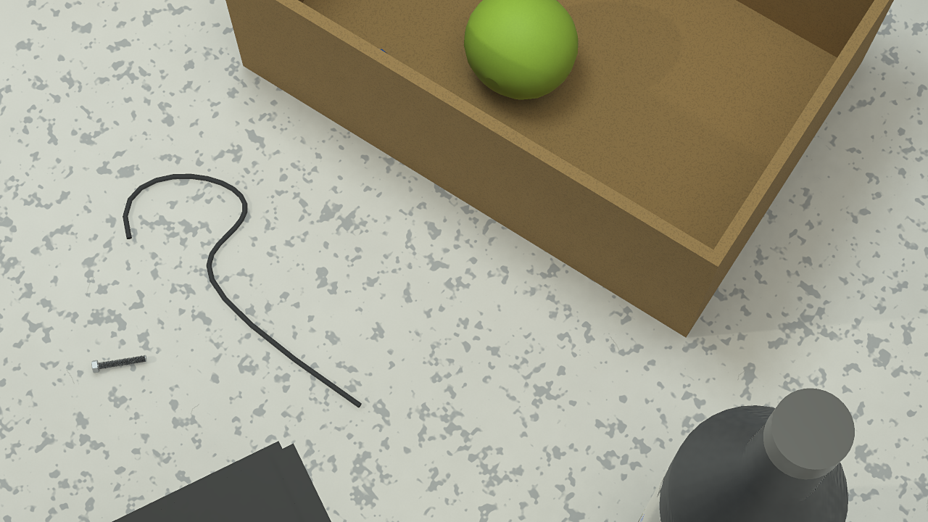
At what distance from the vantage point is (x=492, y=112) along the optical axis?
0.975 meters

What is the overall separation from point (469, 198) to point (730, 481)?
0.318 m

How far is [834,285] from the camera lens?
3.102 ft

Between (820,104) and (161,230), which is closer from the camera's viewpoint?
(820,104)

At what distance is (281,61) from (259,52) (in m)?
0.017

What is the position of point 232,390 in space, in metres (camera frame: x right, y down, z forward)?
(-0.126, 0.070, 0.923)

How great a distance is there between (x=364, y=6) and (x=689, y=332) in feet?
0.886

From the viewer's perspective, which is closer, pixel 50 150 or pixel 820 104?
pixel 820 104

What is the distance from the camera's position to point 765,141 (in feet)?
3.184

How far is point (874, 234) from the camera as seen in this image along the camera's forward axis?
95.6 centimetres

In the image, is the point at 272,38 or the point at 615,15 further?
the point at 615,15

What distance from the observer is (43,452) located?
0.912m

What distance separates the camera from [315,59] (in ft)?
2.978

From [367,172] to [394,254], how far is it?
0.170 ft

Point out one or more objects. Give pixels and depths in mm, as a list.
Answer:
- bolt [117, 362]: 923 mm

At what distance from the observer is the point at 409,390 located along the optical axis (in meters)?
0.924

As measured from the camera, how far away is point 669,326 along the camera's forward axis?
0.935 m

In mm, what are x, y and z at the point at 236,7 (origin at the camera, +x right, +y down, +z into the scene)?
(-122, -136, 911)
